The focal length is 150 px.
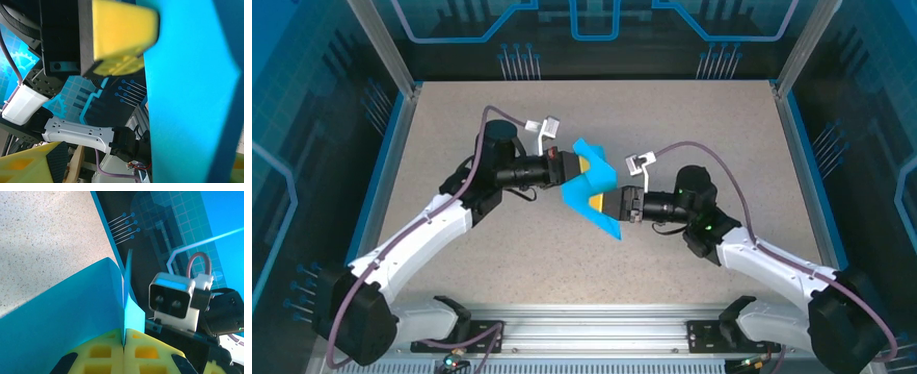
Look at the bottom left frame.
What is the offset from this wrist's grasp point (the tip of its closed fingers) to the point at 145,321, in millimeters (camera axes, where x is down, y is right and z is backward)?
(18, 30, -101)

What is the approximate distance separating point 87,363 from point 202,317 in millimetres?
208

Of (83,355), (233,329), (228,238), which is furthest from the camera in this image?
(228,238)

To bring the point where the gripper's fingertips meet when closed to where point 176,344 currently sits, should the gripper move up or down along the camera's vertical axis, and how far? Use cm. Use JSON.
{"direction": "down", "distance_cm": 3.6}

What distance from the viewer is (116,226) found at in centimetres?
74.1

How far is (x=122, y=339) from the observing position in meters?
0.075

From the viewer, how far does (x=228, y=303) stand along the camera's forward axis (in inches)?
8.08

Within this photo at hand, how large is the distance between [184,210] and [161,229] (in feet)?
0.375

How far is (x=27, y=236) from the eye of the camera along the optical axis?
346 millimetres

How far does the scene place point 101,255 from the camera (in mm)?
604

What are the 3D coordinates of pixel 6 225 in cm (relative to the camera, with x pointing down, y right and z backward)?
(-12.2, -24.6, -31.2)

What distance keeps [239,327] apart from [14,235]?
0.442 meters

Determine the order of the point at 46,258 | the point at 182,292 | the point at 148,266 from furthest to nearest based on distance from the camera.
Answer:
1. the point at 148,266
2. the point at 46,258
3. the point at 182,292

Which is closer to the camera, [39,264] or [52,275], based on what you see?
[39,264]

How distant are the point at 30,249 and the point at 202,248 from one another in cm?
61.4

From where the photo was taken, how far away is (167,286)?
14.9cm

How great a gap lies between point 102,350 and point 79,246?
0.475m

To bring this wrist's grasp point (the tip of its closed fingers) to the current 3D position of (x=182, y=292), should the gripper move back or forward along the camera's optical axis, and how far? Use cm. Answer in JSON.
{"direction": "forward", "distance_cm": 5.1}

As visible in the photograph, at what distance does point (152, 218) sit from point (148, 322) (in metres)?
0.591

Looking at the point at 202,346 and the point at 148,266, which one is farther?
the point at 148,266

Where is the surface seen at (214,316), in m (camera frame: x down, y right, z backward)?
(0.049, 0.132, -0.209)

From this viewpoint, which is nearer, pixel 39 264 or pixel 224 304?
pixel 224 304

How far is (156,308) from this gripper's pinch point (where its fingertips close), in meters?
0.091

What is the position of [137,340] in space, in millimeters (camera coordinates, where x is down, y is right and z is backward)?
(29, 8, -74)

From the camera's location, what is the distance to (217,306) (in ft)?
0.690

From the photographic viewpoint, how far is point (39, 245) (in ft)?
1.205

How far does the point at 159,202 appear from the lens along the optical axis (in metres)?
0.638
